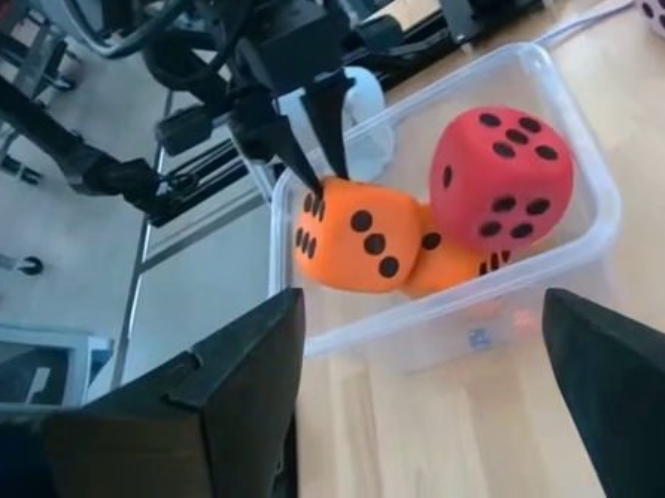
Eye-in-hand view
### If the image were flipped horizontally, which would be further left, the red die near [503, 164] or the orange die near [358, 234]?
the red die

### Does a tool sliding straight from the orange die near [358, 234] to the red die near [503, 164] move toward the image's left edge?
no

